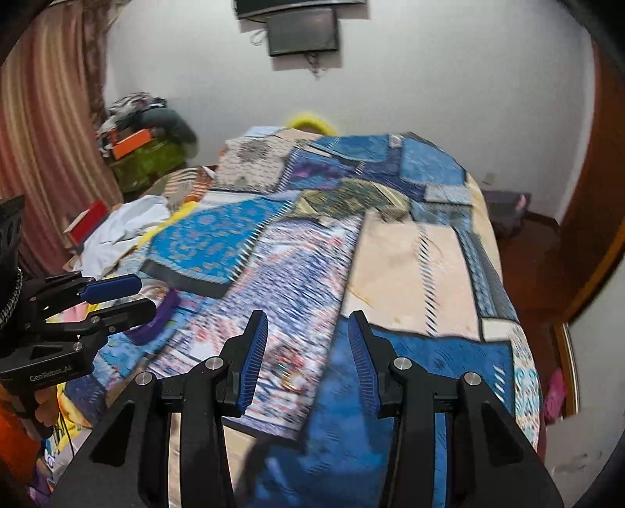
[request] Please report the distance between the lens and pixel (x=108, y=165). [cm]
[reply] about 126.9 centimetres
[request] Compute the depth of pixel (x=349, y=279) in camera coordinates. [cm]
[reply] about 28.3 centimetres
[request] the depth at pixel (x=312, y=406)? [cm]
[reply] about 16.8 centimetres
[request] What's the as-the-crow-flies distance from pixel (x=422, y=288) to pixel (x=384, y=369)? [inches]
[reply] about 9.0 inches
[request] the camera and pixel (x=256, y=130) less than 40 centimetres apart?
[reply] no
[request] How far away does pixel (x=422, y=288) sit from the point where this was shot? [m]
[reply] about 0.271 metres
